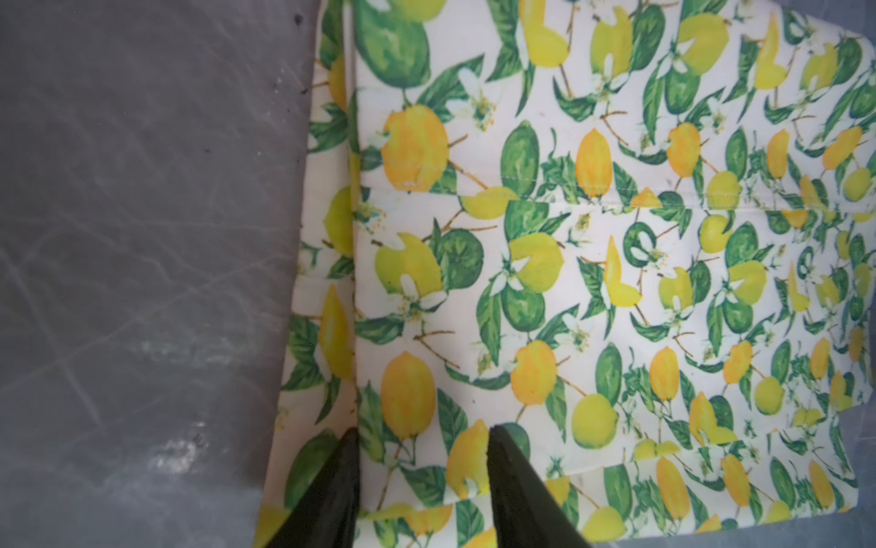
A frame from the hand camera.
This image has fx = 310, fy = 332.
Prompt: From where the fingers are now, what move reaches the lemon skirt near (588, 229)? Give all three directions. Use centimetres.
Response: Approximately 6.3 cm right, 4.7 cm up and 5.2 cm forward.

